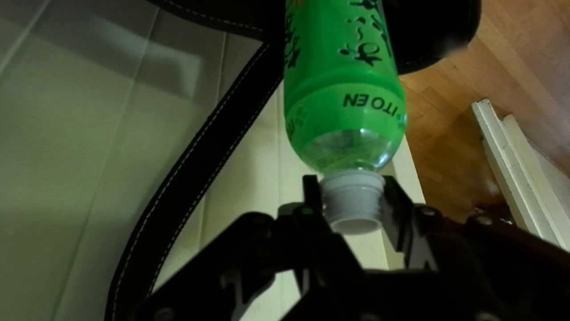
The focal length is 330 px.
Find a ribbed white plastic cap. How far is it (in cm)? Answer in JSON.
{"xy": [352, 207], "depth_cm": 14.4}
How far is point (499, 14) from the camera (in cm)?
107.6
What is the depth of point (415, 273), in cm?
9.5
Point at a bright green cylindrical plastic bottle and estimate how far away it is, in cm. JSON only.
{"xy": [344, 84], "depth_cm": 15.3}
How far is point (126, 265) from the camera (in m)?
0.208
